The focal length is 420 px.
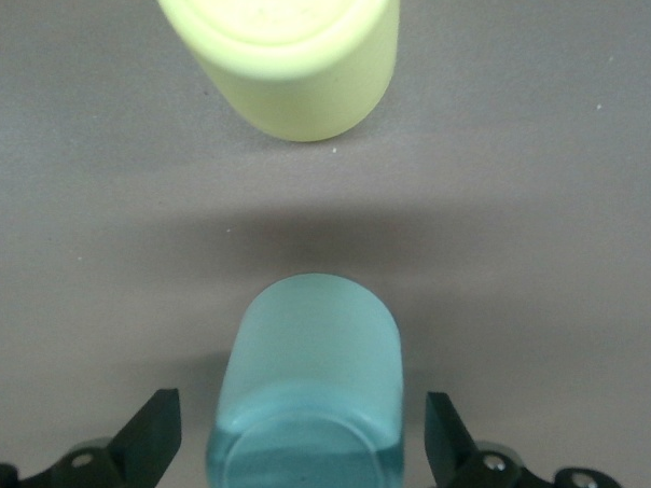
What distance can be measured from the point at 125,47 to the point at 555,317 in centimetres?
21.8

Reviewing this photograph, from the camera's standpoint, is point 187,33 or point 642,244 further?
point 642,244

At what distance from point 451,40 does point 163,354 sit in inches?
7.35

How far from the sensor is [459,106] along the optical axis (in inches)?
6.74

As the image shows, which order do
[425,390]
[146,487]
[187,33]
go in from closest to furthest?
1. [187,33]
2. [146,487]
3. [425,390]

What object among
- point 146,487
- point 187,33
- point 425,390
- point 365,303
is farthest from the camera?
point 425,390

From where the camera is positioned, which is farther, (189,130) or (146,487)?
(189,130)

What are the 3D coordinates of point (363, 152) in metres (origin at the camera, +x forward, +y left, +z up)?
(0.176, -0.016, 0.039)

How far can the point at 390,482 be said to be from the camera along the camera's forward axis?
112 mm

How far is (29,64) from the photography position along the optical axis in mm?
175

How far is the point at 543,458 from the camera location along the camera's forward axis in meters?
0.198

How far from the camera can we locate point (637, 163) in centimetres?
17.2

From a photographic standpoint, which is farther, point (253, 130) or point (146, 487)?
point (253, 130)

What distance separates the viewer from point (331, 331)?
0.457 ft

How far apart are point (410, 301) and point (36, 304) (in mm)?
172

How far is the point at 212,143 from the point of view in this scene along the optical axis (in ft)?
0.583

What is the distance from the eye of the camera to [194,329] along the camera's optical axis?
0.193 m

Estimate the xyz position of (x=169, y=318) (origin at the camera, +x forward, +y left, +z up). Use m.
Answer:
(0.192, 0.072, -0.034)

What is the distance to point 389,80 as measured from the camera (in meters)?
0.166

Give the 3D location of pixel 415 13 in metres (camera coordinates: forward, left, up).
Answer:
(0.166, -0.036, 0.092)

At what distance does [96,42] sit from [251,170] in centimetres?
8.1

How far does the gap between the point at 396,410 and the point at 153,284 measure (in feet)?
0.407
